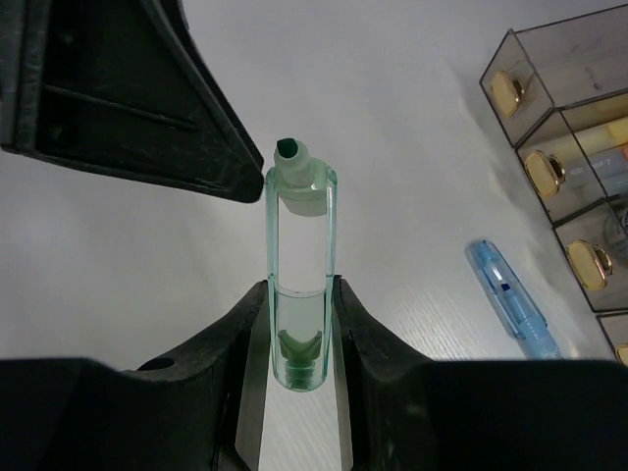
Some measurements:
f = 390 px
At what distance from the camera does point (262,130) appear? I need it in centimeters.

approx. 36 centimeters

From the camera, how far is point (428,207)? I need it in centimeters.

approx. 34 centimeters

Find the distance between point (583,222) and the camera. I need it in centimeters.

approx. 30 centimeters

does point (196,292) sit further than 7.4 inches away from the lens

yes

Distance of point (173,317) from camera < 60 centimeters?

yes

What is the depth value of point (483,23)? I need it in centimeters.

approx. 40 centimeters

